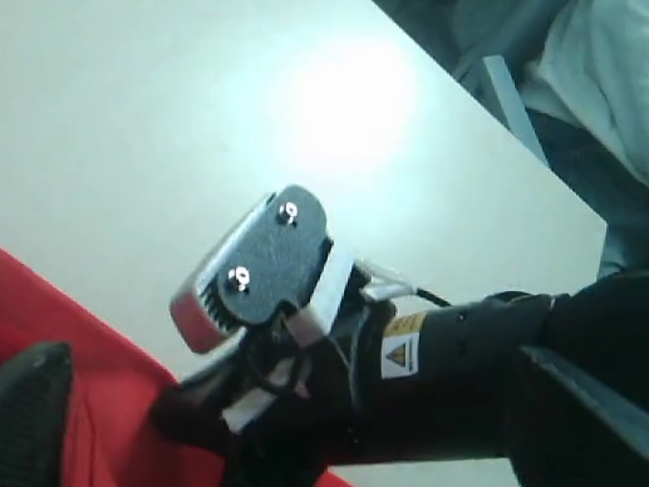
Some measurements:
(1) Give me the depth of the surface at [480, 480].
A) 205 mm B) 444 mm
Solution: B
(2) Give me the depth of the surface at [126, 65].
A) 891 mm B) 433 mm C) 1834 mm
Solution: B
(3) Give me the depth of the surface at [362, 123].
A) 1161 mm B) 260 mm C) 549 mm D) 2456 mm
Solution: C
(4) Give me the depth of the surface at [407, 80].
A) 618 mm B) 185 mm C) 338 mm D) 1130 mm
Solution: A
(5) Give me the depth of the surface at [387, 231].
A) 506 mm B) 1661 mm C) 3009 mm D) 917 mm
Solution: A
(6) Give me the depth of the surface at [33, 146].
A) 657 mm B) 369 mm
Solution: B
